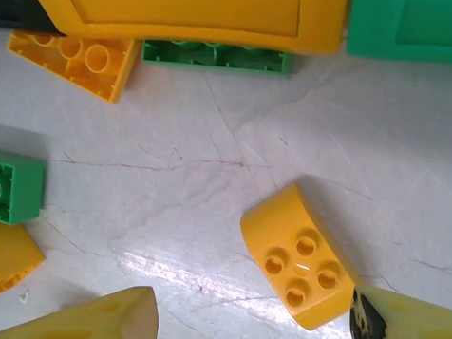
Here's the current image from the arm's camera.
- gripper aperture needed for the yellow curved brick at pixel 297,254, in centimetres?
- Roughly 3.3 centimetres.
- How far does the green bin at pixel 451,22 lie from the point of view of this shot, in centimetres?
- Roughly 11.7 centimetres.
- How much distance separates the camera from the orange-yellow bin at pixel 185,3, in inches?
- Roughly 5.4 inches.
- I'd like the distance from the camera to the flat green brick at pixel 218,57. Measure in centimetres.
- Roughly 15.9 centimetres.
